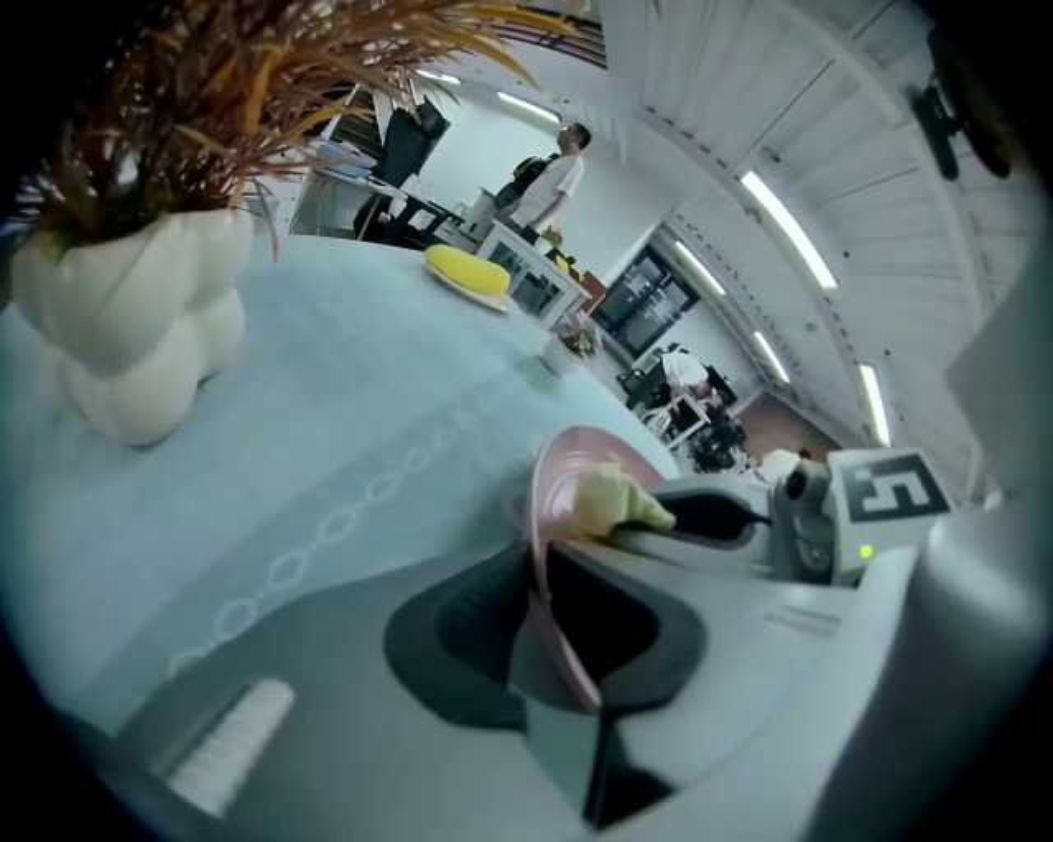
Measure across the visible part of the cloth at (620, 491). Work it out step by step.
Actual span ≈ 3.6 cm
Edges: (620, 464), (620, 525)
Apparent span = 525 - 464 = 61 px
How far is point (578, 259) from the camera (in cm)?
337.7
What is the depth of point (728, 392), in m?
4.389
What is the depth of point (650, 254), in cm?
412.9
